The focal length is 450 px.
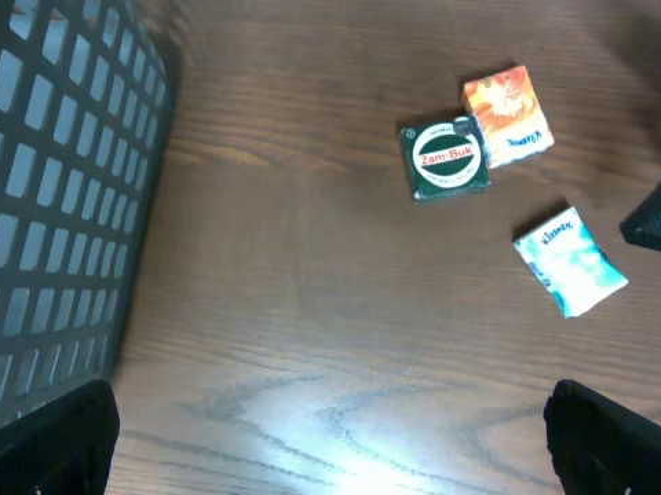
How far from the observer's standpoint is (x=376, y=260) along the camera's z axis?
0.390m

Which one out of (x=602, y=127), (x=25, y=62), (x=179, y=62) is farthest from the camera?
(x=179, y=62)

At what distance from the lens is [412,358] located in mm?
378

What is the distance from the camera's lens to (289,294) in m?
0.390

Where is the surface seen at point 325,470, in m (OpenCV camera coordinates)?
(-0.004, 0.187, 0.371)

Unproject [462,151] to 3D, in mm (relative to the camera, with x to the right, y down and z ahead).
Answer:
(109, -79, 371)

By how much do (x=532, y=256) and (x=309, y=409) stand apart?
0.736ft

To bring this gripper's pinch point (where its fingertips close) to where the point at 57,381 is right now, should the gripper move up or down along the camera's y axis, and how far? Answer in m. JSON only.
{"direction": "down", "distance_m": 0.053}

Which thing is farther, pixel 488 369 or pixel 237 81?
pixel 237 81

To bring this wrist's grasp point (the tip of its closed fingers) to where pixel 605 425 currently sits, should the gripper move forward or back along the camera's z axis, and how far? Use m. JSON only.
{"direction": "back", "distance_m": 0.021}

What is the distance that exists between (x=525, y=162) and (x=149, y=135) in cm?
31.9

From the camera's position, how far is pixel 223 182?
406 mm

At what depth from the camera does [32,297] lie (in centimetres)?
24.2

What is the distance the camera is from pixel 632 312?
37.2 cm

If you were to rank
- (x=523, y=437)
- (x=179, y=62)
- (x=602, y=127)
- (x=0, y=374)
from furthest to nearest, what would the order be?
(x=179, y=62) > (x=602, y=127) > (x=523, y=437) > (x=0, y=374)

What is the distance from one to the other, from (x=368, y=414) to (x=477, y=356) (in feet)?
0.339

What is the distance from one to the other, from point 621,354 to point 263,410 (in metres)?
0.303

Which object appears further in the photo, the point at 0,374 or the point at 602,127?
the point at 602,127

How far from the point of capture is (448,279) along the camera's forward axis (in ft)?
1.260

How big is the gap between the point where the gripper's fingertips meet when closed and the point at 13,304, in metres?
0.209

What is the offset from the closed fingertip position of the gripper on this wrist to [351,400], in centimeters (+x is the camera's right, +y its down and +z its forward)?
(2.0, 9.6, 28.1)

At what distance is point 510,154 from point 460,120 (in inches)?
1.96

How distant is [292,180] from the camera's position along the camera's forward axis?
0.403 m

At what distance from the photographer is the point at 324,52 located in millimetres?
417

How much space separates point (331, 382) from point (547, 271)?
0.654 feet

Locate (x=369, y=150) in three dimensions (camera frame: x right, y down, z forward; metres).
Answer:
(0.035, -0.087, 0.402)
